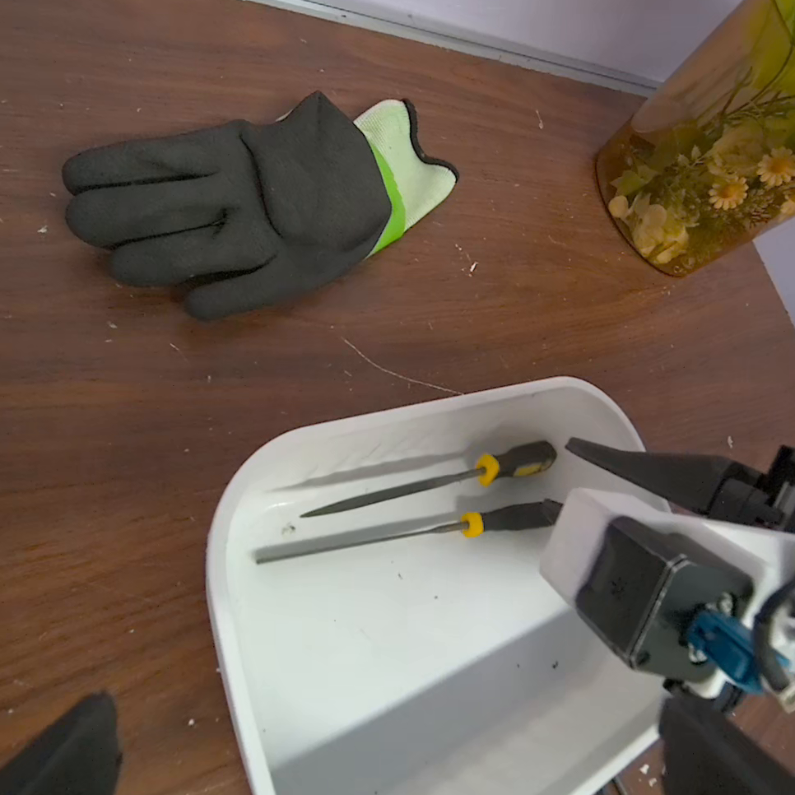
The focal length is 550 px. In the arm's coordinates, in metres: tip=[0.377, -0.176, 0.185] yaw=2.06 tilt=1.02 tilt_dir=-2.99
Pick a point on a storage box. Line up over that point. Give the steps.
Storage box: at (223, 608)
Spot straight below the gripper: (233, 698)
Offset right in the image ≈ -0.007 m
Offset up in the image ≈ 0.024 m
Image right, in the arm's axes = (cos(yaw), sin(yaw)) = (cos(2.06), sin(2.06)) = (-0.470, 0.883)
Image up, in the arm's axes = (-sin(yaw), cos(yaw)) = (-0.883, -0.470)
Move = offset right × image right + offset up × image up = -0.007 × (-0.470, 0.883) + 0.024 × (-0.883, -0.470) = (-0.018, -0.017) m
Goal = tip + move = (0.377, -0.176) + (-0.018, -0.017) = (0.359, -0.193) m
Distance to move = √((-0.018)² + (-0.017)²) = 0.025 m
Lined up before moving (within 0.02 m)? 0.025 ≥ 0.02, so no
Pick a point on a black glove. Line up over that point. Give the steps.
Black glove: at (240, 207)
Spot straight below the gripper: (233, 698)
Offset right in the image ≈ -0.012 m
Offset up in the image ≈ 0.215 m
Image right, in the arm's axes = (cos(yaw), sin(yaw)) = (cos(2.06), sin(2.06)) = (-0.470, 0.883)
Image up, in the arm's axes = (-sin(yaw), cos(yaw)) = (-0.883, -0.470)
Move = offset right × image right + offset up × image up = -0.012 × (-0.470, 0.883) + 0.215 × (-0.883, -0.470) = (-0.184, -0.112) m
Goal = tip + move = (0.377, -0.176) + (-0.184, -0.112) = (0.193, -0.288) m
Distance to move = √((-0.184)² + (-0.112)²) = 0.215 m
Lined up before moving (within 0.02 m)? 0.215 ≥ 0.02, so no
